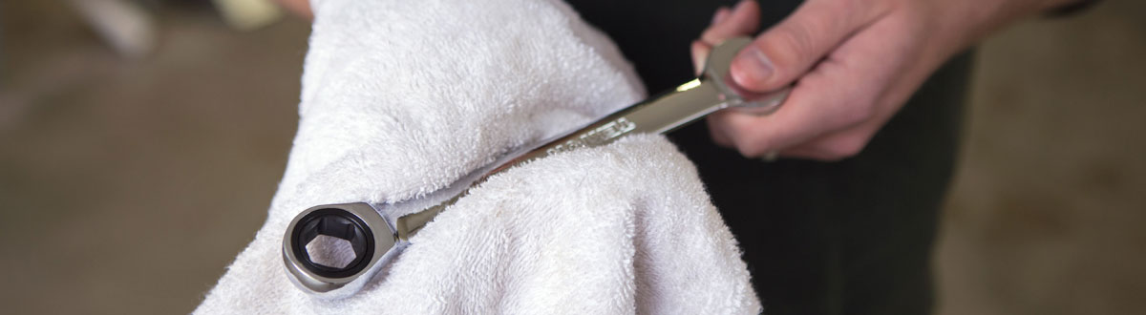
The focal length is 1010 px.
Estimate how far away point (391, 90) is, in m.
0.440
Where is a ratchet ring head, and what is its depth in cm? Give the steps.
Location: (349, 229)
Edges: (286, 265), (393, 228)
Size in the image = sqrt((393 - 286)**2 + (265 - 228)**2) = 113 px
Actual size ~ 4.4 cm
Distance from the camera = focal length * actual size / size in the image = 1010 * 4.4 / 113 = 39.3 cm
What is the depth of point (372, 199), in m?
0.410
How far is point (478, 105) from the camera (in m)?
0.452
